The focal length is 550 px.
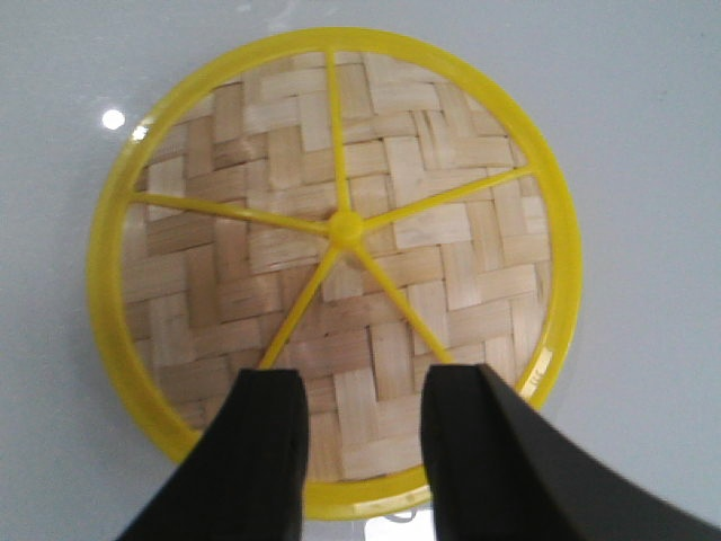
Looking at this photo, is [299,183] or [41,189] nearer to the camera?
[299,183]

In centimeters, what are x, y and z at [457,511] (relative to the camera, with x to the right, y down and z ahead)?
(1.4, 3.6, 7.8)

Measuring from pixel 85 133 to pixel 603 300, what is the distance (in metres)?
0.265

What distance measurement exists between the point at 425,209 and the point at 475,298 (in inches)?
1.73

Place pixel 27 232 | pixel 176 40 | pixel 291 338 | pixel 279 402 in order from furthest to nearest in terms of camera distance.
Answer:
pixel 176 40
pixel 27 232
pixel 291 338
pixel 279 402

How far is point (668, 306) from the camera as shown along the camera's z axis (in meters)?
0.276

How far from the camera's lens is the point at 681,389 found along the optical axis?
267 millimetres

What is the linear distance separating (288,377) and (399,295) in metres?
0.124

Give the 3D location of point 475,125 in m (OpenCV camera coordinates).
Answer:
(0.056, -0.062, 0.262)

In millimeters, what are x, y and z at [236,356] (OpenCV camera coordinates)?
(-49, 40, 223)

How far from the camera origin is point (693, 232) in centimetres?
28.7

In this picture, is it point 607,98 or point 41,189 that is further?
point 607,98

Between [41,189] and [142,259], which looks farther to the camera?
[41,189]

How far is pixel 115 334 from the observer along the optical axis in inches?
9.08

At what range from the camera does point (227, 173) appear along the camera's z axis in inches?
9.45

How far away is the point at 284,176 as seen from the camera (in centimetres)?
23.7

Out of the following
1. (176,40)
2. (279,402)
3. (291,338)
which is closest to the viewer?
(279,402)

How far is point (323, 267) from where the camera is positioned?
22.6 cm

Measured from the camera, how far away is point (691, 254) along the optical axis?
0.931 ft

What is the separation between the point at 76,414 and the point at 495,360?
181mm

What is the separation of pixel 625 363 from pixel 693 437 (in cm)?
4.5

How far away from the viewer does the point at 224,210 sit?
23.4cm

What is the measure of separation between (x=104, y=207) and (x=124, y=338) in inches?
2.28
